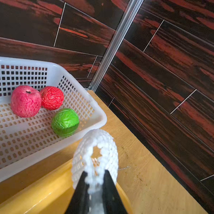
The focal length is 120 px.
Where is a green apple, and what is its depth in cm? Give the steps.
Location: (65, 122)
Opposite edges: (56, 133), (74, 110)
Apparent size = sqrt((74 - 56)**2 + (133 - 110)**2) = 29 px
True size ~ 7.1 cm
Depth = focal length * true size / apparent size = 120 * 7.1 / 29 = 29.4 cm
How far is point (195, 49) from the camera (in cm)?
38.1
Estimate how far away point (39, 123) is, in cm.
33.0
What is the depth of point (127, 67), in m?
0.53
